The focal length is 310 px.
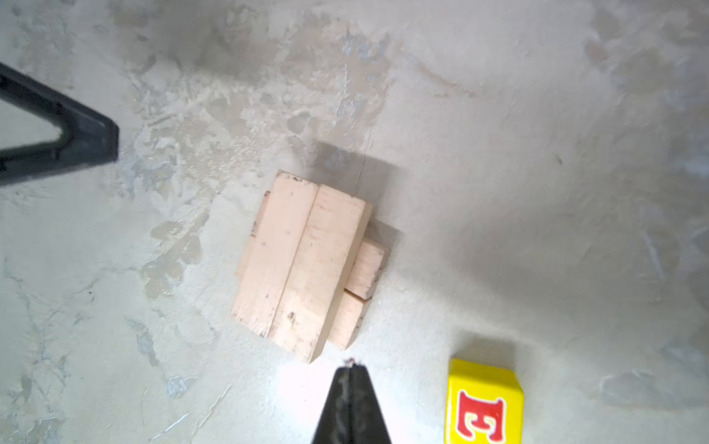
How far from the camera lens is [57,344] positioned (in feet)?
0.804

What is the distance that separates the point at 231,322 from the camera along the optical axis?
19.2 centimetres

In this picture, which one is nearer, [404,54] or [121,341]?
[404,54]

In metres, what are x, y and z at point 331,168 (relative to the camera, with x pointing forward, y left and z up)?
(0.175, 0.014, 0.029)

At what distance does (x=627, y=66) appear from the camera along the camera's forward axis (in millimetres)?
133

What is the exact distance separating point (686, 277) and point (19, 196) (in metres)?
0.459

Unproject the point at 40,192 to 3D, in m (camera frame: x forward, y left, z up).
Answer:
(0.262, 0.272, 0.024)

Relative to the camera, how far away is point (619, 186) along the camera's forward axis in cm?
13.2

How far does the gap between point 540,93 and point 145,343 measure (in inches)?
10.93

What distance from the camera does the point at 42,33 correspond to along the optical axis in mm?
274

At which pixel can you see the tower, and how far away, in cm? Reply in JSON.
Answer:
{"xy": [303, 260], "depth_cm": 14.6}

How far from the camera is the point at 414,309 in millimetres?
157

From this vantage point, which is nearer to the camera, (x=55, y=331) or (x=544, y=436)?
(x=544, y=436)

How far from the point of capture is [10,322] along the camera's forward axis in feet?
0.874

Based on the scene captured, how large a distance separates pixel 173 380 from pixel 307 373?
10.0cm

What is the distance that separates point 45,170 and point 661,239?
23.4 cm

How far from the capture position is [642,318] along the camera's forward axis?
0.421 ft

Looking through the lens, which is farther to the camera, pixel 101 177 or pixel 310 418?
pixel 101 177
